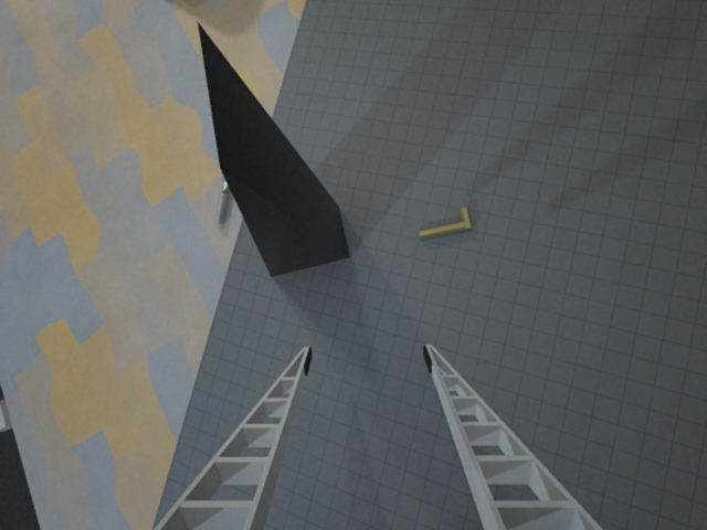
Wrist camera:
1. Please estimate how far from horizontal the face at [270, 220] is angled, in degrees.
~90°
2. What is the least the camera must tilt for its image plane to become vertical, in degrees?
~77°
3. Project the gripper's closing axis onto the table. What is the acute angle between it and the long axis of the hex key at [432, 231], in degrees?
~9°
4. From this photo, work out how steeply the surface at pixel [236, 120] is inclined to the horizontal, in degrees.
~90°
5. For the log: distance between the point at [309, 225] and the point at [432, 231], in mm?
~114mm
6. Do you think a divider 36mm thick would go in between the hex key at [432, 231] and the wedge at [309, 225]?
yes
